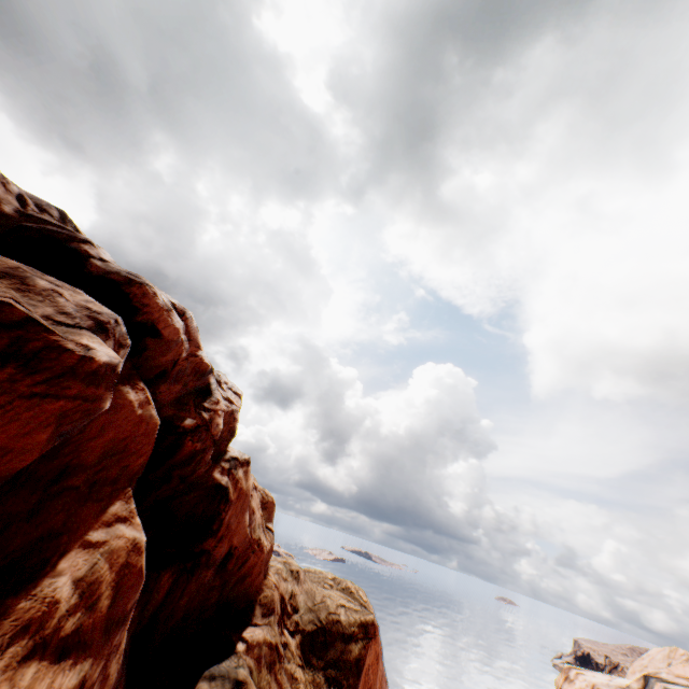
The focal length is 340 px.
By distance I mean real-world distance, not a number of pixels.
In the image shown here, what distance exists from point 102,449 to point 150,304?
3741mm

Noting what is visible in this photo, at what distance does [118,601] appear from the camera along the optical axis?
706 cm

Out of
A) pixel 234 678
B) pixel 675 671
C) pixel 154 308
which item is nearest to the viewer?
pixel 154 308

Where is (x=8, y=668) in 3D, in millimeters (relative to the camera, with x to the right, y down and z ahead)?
(-4639, 4461, 4750)

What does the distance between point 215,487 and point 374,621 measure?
13.0 metres

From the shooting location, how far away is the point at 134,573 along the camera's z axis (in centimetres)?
748

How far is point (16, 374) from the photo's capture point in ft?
15.1

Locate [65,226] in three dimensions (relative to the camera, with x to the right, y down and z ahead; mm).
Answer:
(-7349, -3101, 9062)

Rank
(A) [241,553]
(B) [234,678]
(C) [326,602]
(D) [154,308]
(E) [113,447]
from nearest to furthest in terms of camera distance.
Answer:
1. (E) [113,447]
2. (D) [154,308]
3. (B) [234,678]
4. (A) [241,553]
5. (C) [326,602]

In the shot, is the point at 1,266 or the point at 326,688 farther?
the point at 326,688

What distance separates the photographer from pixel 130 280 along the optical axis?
8852 millimetres

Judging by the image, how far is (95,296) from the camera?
8188mm

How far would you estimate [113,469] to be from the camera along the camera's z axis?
803 centimetres

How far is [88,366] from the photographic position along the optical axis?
536 cm

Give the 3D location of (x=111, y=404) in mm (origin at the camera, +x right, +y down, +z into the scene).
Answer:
(-5024, 1288, 7426)

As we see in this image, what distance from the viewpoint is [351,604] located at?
2112cm

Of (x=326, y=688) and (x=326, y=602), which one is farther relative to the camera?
(x=326, y=602)

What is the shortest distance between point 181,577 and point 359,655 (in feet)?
35.3

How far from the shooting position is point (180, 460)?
1142 cm

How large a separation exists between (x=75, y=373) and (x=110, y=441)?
10.5ft

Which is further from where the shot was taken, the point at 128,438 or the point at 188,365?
the point at 188,365

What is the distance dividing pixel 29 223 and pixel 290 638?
18923 mm

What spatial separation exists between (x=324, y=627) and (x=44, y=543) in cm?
1609
